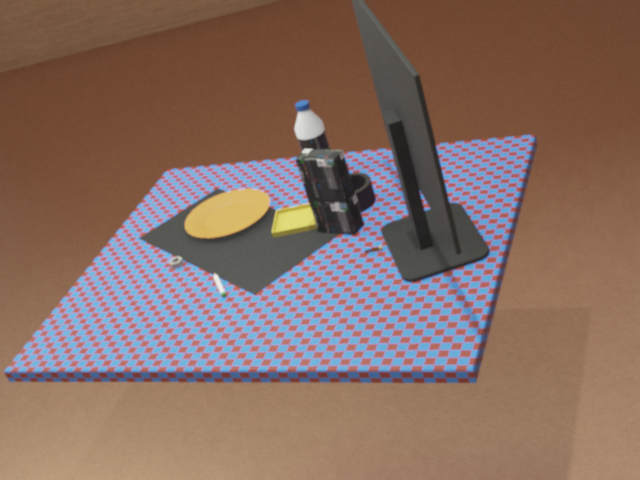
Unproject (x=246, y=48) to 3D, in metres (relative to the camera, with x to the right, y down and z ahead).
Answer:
(-0.374, -0.975, 5.032)

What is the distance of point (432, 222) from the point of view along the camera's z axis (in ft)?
6.370

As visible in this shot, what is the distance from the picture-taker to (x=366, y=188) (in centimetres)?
205.7

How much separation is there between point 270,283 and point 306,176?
0.225 m

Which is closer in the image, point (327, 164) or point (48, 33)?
point (327, 164)

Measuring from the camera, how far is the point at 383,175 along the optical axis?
218.0 cm

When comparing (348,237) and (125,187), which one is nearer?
(348,237)

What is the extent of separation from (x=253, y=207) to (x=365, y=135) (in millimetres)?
1672

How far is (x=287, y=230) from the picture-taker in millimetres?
2066

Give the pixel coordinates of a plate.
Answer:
[227,213]

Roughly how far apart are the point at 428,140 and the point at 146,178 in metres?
2.663

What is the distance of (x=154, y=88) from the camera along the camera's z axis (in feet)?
16.082

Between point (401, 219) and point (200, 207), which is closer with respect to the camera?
point (401, 219)

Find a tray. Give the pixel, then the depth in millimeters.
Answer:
[293, 220], 2110 millimeters

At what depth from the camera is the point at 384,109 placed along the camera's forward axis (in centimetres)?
195.7

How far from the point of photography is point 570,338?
98.66 inches

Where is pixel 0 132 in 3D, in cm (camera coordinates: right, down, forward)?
(-160.7, -54.1, 497.1)

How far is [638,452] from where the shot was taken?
84.11 inches

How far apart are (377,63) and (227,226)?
545 millimetres
